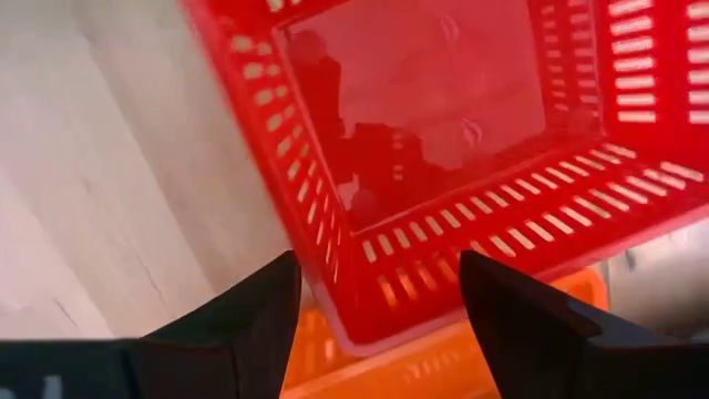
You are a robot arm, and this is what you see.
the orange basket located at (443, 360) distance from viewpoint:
17.6 cm
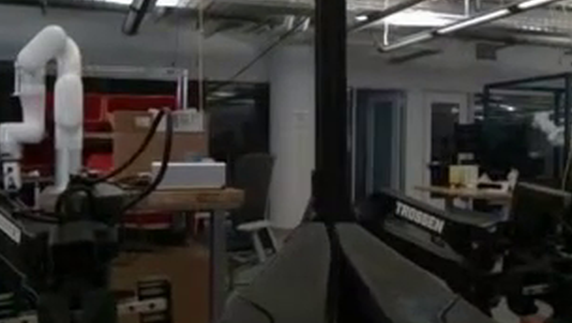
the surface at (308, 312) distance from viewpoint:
7.2 cm
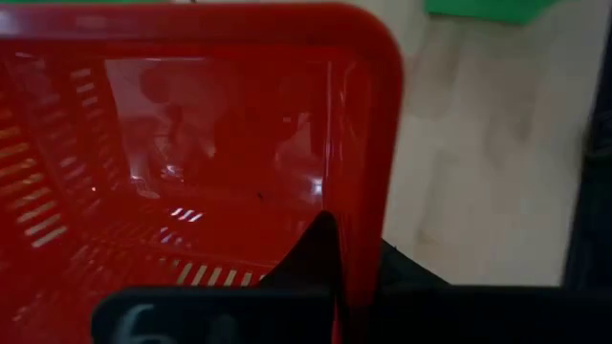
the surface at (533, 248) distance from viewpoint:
34.1 cm
